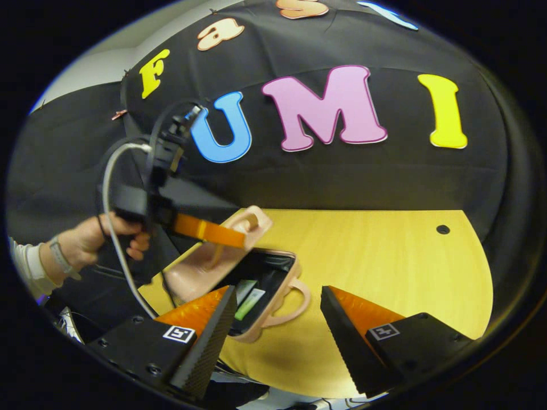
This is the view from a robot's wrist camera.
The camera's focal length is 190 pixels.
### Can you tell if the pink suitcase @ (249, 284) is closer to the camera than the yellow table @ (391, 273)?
No

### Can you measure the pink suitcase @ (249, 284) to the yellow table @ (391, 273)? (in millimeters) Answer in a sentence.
The distance separating the pink suitcase @ (249, 284) and the yellow table @ (391, 273) is roughly 433 millimeters.

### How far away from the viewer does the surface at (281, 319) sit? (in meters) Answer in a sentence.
In this image, the depth of the surface at (281, 319) is roughly 0.355 meters.

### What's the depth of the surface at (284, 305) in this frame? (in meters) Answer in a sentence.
The distance from the camera to the surface at (284, 305) is 0.424 meters.

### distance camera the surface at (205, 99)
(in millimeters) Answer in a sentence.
In camera coordinates, the surface at (205, 99) has a depth of 595 millimeters.

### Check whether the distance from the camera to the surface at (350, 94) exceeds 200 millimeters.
Yes

